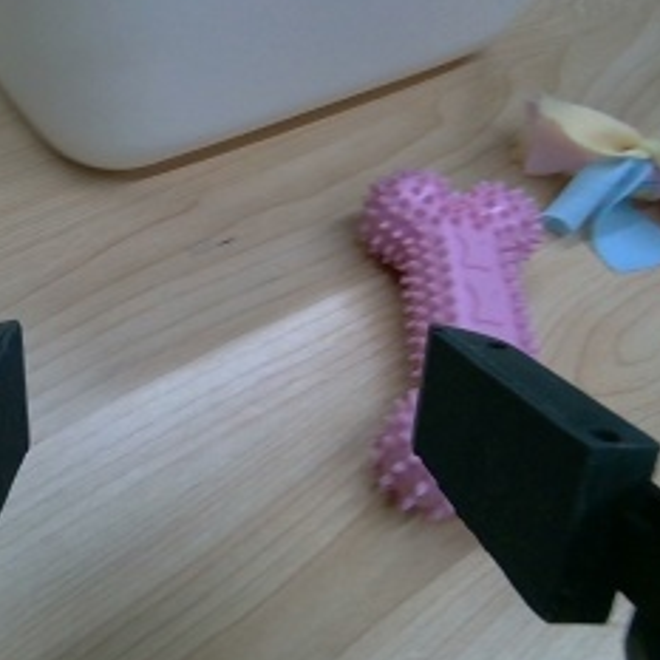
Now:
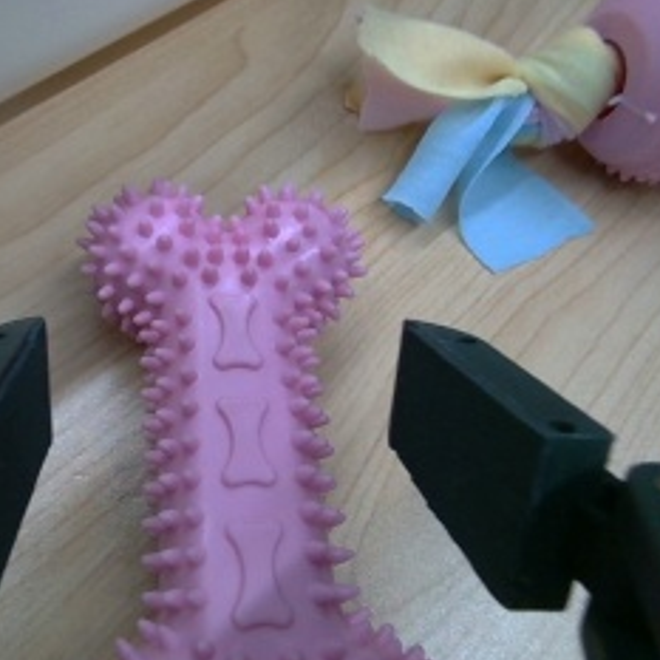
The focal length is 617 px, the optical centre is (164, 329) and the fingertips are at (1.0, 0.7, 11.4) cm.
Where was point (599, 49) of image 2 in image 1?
out of view
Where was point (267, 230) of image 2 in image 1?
[489, 203]
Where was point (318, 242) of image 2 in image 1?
[520, 214]
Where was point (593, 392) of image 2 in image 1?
out of view
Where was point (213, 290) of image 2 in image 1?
[457, 228]
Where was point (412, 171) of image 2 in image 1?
[564, 198]
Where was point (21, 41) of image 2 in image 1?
[322, 78]
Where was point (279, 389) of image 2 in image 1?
[502, 284]
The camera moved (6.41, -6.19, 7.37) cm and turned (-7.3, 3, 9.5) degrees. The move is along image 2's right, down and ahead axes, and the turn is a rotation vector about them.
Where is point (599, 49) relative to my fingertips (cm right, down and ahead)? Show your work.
In image 1: out of view, so can't triangulate
Estimated depth: about 14.5 cm
Right of the camera = (x - centre x) * depth / focal length = (599 - 164) * 14.5 / 617 = 10.2 cm
Down from the camera = (y - centre y) * depth / focal length = (49 - 329) * 14.5 / 617 = -6.6 cm
From the fingertips = (right, down, depth) - fingertips = (10.2, -6.6, 14.5) - (1.0, 0.7, 11.4) = (9.2, -7.3, 3.1) cm
Between the fingers? no
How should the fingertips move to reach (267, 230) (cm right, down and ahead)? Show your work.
In image 1: (489, 203)
Lens distortion: small
With the camera's turn undone = (489, 203) rotated by (7.3, -3, -9.5) degrees = (429, 72)
Disparity in x = 429 - 267 = 162 px
Pixels from centre = 429 - 164 = 265 px
Depth = (focal length * move right - pixels from centre * move ahead) / disparity = (617 * 6.41 - 265 * 7.37) / 162 = (3954.97 - 1953.05) / 162 = 2001.92 / 162 = 12.4 cm
Right of the camera = (x - centre x) * depth / focal length = (267 - 164) * 12.4 / 617 = 2.1 cm
Down from the camera = (y - centre y) * depth / focal length = (230 - 329) * 12.4 / 617 = -2.0 cm
From the fingertips = (right, down, depth) - fingertips = (2.1, -2.0, 12.4) - (1.0, 0.7, 11.4) = (1.1, -2.7, 1.0) cm
Between the fingers? no
